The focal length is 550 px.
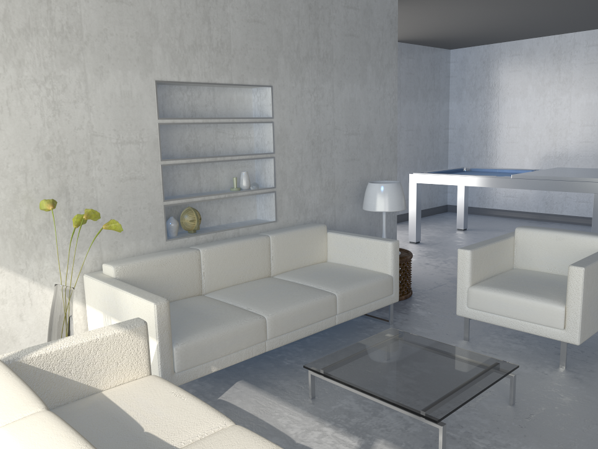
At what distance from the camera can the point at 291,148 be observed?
13.5 feet

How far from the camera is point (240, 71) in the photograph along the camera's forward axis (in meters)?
3.72

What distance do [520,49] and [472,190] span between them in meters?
2.11

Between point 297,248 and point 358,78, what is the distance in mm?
1592

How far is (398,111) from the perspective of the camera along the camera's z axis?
7.67 metres

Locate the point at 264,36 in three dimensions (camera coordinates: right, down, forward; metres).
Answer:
(-0.24, -1.31, 3.83)

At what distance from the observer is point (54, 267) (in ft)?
9.80

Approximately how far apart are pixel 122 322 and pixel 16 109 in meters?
1.32

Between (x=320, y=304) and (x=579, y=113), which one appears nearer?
(x=320, y=304)

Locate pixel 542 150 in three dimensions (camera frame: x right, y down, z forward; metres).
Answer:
(3.37, -1.03, 7.63)

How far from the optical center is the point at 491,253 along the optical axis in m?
3.59

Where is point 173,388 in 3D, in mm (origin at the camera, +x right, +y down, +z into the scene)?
(-487, 638, 2129)

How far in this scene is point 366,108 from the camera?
466 cm

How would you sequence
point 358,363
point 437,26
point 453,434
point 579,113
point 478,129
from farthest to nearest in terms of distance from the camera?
point 478,129, point 579,113, point 437,26, point 358,363, point 453,434

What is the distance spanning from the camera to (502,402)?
107 inches

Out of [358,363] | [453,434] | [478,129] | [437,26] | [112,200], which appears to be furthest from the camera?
[478,129]

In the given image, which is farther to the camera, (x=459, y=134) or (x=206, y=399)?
(x=459, y=134)

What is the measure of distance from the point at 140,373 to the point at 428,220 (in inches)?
252

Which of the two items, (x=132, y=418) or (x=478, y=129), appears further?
(x=478, y=129)

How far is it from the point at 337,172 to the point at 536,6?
2856mm

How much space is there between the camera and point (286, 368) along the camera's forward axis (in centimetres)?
317

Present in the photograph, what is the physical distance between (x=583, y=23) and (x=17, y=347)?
22.1ft

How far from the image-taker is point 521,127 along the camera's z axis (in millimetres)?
7788
